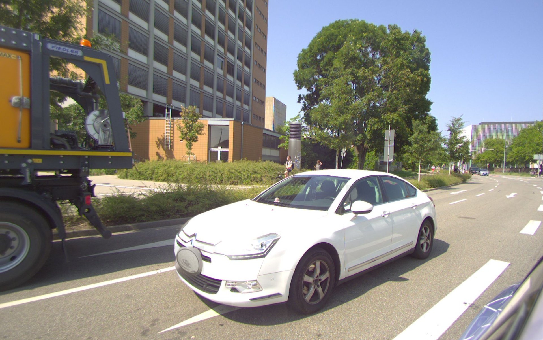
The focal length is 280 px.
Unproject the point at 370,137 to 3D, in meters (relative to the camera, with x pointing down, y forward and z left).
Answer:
(-3.04, 30.39, -11.15)

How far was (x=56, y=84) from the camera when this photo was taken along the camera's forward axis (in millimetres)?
5342

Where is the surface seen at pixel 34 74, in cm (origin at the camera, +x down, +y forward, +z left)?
(-149, 473, 393)

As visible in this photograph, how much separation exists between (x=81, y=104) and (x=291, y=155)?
12050 mm

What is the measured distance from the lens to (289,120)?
80.9 ft

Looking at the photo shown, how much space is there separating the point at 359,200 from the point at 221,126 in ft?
80.6

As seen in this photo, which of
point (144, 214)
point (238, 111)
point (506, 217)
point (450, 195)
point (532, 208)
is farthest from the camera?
point (238, 111)

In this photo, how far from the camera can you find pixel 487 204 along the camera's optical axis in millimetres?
11582

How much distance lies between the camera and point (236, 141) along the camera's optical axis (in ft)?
84.2

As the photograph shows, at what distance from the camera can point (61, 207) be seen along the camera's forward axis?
5560 mm

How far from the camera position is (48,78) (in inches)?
196

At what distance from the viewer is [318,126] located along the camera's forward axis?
13.1 m

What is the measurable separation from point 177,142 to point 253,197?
2388cm

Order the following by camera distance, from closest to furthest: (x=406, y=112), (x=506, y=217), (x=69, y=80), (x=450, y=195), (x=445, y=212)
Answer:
(x=69, y=80), (x=506, y=217), (x=445, y=212), (x=450, y=195), (x=406, y=112)

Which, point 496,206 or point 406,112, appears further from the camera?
point 406,112

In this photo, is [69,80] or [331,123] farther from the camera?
[331,123]

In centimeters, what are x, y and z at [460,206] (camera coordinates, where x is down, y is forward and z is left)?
(153, 1135, -779)

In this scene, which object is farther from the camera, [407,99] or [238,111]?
[238,111]

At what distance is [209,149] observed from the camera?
26.1 m

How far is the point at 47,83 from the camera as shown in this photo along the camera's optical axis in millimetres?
5275

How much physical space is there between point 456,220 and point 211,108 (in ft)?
130

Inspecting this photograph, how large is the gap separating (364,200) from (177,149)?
24.7 metres

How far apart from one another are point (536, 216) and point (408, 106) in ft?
82.0
